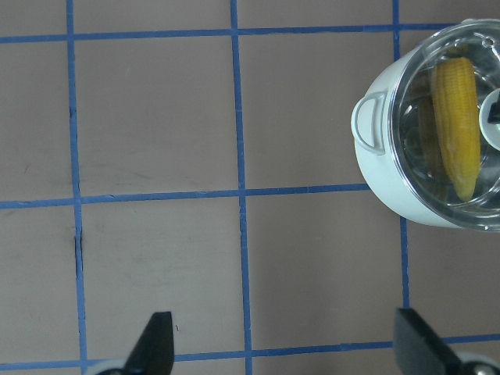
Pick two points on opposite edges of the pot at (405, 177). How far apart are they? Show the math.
Physical size: about 22.3 cm
Opposite edges: (425, 40), (425, 223)
Size in the image = 223 - 40 = 183 px
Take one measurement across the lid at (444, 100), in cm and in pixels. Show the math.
Physical size: about 21.5 cm
Opposite edges: (444, 29), (444, 217)
Size in the image = 217 - 29 = 188 px
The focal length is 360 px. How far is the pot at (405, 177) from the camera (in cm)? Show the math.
Distance = focal length * physical size / size in the image = 360 * 22.3 / 183 = 43.9 cm
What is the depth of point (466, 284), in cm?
54.3
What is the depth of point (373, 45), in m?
0.54
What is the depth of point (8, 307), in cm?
52.4
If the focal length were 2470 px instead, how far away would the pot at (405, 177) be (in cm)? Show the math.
Distance = focal length * physical size / size in the image = 2470 * 22.3 / 183 = 301.0 cm
